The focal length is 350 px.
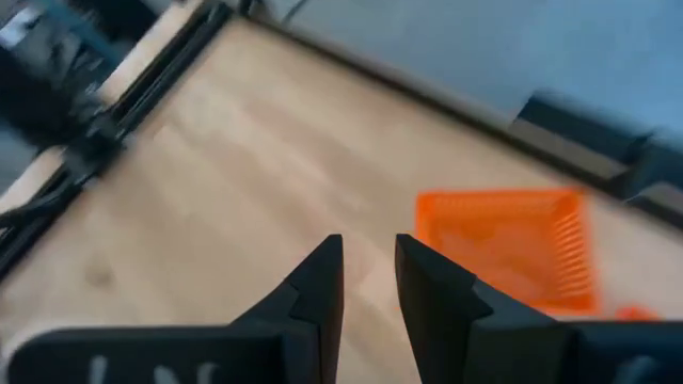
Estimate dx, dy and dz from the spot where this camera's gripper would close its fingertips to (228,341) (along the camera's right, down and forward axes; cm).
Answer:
(-2.2, -0.3, -7.4)

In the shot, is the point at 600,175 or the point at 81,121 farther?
the point at 81,121

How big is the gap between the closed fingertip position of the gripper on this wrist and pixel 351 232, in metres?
0.331

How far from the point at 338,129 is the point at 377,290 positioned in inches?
9.11

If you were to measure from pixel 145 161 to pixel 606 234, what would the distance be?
67.3 centimetres

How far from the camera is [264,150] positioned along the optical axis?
1.748ft

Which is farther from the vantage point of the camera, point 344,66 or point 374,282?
point 344,66

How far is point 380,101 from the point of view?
0.497 m

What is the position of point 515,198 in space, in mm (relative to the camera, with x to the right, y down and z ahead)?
(179, 7, 356)

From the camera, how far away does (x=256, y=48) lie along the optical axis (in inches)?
24.61

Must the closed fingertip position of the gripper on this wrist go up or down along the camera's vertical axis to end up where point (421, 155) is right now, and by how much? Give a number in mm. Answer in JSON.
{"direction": "up", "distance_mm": 66}

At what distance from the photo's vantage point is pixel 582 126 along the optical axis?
1.306 feet

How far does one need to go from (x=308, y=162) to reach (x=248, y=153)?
10.9 centimetres

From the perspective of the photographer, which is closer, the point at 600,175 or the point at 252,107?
the point at 600,175

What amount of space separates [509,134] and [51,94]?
2.304ft

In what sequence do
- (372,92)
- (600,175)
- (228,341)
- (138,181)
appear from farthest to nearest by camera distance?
(138,181), (372,92), (600,175), (228,341)

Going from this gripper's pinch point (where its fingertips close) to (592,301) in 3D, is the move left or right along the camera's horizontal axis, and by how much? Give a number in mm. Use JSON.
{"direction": "right", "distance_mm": 205}

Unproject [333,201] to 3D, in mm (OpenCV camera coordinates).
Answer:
(-10, 12, 463)

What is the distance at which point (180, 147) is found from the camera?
0.594 meters

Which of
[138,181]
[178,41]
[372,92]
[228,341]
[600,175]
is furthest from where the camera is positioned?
[178,41]

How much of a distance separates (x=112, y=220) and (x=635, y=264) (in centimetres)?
71.7

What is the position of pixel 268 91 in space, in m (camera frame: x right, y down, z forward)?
(-0.120, -0.167, 0.576)

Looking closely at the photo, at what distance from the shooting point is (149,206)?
56.8 cm

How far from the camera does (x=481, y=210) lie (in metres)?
0.381

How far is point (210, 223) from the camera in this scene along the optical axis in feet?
1.691

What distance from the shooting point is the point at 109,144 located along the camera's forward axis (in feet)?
2.092

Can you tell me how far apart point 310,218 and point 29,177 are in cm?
62.2
